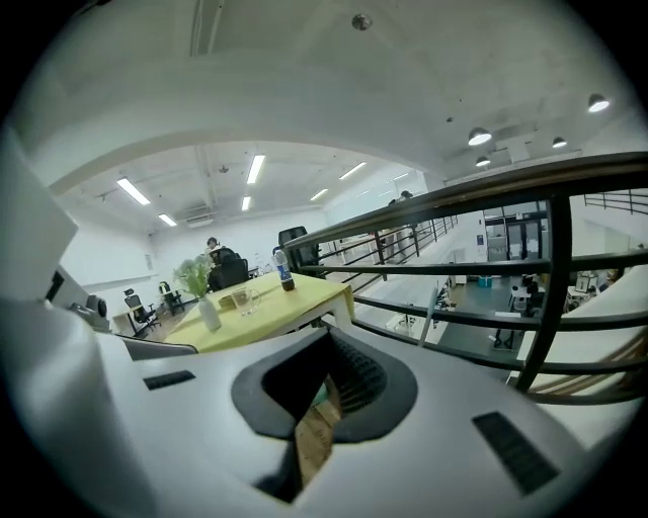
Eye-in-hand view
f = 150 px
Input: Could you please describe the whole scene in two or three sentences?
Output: This is a fisheye view of a bright, white-walled office on an upper level, with a pale gripper in the foreground. A table with a yellow-green top holds a plant in a vase and a bottle, and office chairs stand nearby. On the right, a dark railing overlooks a lower floor with more work areas.
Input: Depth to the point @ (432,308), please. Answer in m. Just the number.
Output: 0.5
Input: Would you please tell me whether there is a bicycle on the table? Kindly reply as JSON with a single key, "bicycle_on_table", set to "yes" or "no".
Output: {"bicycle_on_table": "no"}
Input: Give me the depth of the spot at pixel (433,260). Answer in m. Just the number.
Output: 2.7
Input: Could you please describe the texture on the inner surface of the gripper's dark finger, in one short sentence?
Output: It has a fine, grid-like texture of small bumps.
